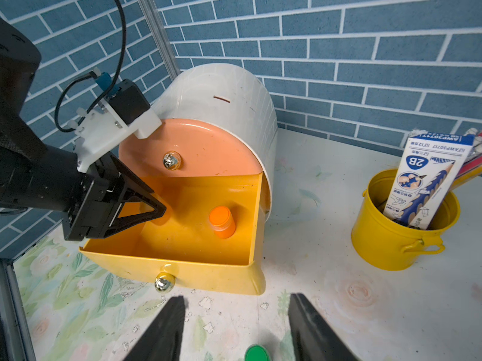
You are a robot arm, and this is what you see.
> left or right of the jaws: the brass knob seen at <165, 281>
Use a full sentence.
In this image, the brass knob seen at <165, 281> sits on the gripper's left.
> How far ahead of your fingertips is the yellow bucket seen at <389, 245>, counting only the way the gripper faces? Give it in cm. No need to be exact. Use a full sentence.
In the pointing direction, the distance still to close between the jaws and the yellow bucket seen at <389, 245> is 15cm.
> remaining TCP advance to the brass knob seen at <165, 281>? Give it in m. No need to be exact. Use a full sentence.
The approach-axis offset between the TCP and the brass knob seen at <165, 281> is 0.10m.
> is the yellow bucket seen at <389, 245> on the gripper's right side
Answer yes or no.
Yes
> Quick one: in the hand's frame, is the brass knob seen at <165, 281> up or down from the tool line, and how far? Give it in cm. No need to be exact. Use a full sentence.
In the gripper's frame, the vertical correction needed to align with the brass knob seen at <165, 281> is 11cm down.
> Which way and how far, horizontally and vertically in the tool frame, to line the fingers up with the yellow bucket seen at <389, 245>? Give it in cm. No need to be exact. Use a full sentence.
The alignment correction needed for the yellow bucket seen at <389, 245> in gripper coordinates is 21cm to the right and 10cm down.
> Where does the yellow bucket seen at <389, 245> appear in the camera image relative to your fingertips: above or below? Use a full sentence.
The yellow bucket seen at <389, 245> appears above the fingertips in the camera image.
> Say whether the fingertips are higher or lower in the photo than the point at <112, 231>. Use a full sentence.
The fingertips are lower in the photo.
